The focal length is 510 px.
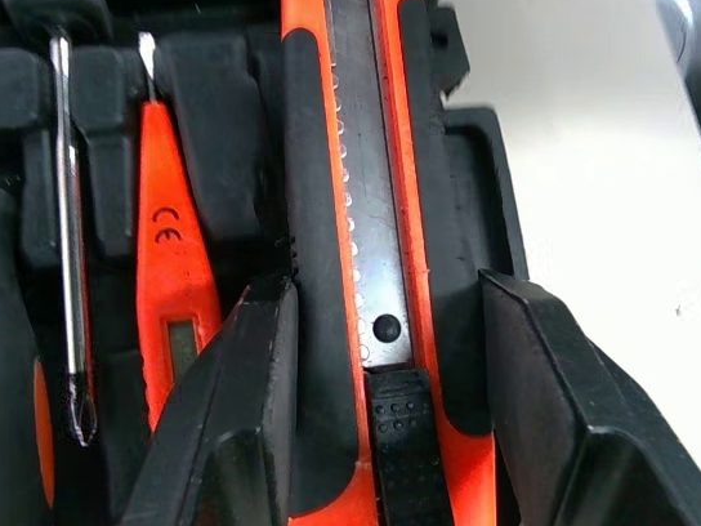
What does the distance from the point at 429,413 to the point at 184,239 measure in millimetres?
62

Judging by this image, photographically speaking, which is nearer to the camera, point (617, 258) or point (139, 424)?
point (139, 424)

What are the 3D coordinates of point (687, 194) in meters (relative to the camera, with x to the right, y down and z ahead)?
(0.104, -0.021, 0.156)

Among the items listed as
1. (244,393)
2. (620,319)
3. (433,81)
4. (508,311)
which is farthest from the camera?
(620,319)

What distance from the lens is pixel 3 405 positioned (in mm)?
97

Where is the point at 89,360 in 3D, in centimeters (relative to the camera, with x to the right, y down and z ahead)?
(-5.4, 2.0, 10.5)

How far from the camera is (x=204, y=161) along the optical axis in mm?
112

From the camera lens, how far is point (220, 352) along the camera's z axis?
0.258ft

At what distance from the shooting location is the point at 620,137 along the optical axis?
157 millimetres

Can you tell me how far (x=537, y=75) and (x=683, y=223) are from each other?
6.3cm

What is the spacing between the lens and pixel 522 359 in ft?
0.258

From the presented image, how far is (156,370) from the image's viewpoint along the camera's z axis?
0.102m

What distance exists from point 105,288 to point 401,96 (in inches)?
3.04

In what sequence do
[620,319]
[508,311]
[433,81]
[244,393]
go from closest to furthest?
[244,393] < [508,311] < [433,81] < [620,319]

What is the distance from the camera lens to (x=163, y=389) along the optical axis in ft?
0.333

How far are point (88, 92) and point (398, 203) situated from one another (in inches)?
2.89

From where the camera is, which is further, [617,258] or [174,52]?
[617,258]

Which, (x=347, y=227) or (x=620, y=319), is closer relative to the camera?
(x=347, y=227)

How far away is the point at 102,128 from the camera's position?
0.368 feet

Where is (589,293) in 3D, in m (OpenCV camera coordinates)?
(0.067, 0.009, 0.144)

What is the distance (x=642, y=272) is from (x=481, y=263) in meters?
0.069

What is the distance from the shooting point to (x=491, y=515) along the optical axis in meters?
0.092
